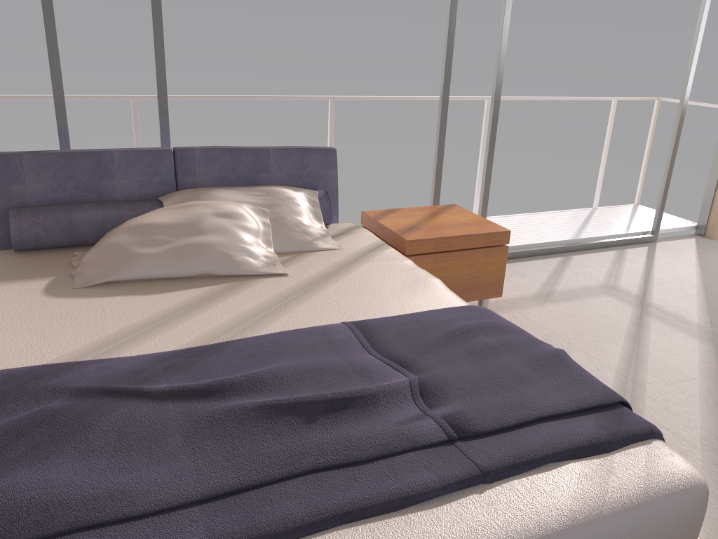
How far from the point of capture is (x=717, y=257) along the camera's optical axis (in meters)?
4.85

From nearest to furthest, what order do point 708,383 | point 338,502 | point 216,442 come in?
point 338,502
point 216,442
point 708,383

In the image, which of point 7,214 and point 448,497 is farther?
point 7,214

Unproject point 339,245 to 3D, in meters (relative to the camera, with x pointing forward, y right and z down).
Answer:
(2.91, -0.09, -0.11)

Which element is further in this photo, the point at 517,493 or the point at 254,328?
the point at 254,328

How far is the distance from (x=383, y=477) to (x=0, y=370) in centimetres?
113

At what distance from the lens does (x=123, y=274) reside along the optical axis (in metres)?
2.37

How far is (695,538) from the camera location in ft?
4.99

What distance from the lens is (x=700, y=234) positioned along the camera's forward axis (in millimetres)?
5378

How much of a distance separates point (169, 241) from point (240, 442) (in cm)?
125

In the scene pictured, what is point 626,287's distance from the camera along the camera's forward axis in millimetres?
4161

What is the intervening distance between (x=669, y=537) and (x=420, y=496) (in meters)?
0.61

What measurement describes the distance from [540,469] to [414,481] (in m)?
0.32

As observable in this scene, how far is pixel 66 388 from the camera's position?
1636 millimetres

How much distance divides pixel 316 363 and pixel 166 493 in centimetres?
61

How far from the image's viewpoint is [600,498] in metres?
1.39

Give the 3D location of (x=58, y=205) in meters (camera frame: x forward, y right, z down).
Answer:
(2.69, -1.30, -0.27)

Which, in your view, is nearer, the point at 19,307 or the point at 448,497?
the point at 448,497

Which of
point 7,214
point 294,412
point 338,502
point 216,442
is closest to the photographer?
point 338,502

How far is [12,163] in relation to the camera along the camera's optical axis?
270cm

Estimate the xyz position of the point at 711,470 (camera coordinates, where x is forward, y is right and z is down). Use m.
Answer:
(2.39, 1.35, 0.77)

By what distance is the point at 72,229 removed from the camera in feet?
8.80

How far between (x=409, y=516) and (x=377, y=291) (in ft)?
3.97
